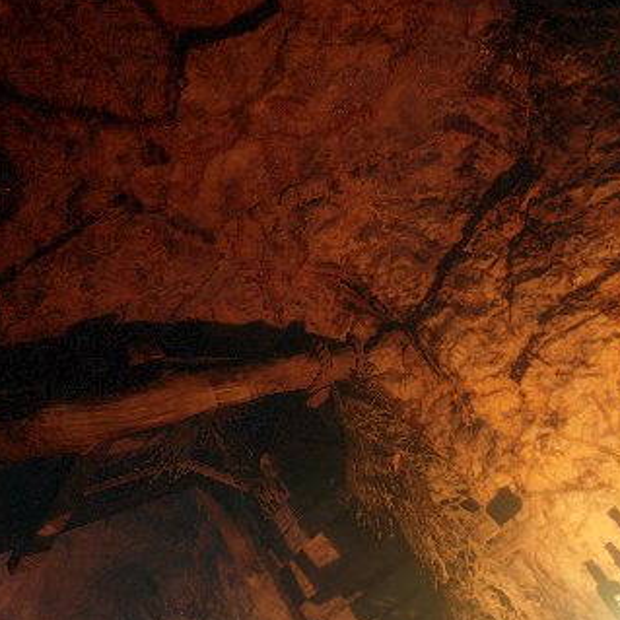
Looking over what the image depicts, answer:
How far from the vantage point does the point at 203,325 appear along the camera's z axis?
5.17 meters

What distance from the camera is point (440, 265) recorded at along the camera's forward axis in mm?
5209

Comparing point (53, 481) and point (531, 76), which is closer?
point (531, 76)

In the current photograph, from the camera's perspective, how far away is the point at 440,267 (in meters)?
5.21

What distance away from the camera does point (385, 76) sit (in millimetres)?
4143

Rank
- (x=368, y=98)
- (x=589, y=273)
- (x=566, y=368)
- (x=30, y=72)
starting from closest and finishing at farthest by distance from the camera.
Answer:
(x=30, y=72)
(x=368, y=98)
(x=589, y=273)
(x=566, y=368)

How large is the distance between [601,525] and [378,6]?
416cm

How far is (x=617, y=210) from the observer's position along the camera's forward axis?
4.30 metres

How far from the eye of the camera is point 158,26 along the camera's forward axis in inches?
117

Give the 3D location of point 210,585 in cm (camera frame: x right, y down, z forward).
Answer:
(-134, 382, 843)

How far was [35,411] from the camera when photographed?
3579mm

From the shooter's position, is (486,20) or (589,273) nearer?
(486,20)

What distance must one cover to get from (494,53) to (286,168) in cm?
166

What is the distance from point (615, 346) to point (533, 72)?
205 centimetres

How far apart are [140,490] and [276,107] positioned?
14.7 ft

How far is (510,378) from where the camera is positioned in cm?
502

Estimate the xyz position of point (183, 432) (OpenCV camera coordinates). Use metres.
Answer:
(-1.25, 1.25, 6.30)

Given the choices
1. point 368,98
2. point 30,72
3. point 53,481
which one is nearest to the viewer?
point 30,72

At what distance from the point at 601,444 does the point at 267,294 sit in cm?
299

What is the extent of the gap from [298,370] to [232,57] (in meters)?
2.60

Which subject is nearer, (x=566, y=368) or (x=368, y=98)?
(x=368, y=98)

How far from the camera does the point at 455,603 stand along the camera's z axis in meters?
4.88

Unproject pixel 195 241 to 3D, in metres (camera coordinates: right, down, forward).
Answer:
(-0.79, -0.46, 4.50)
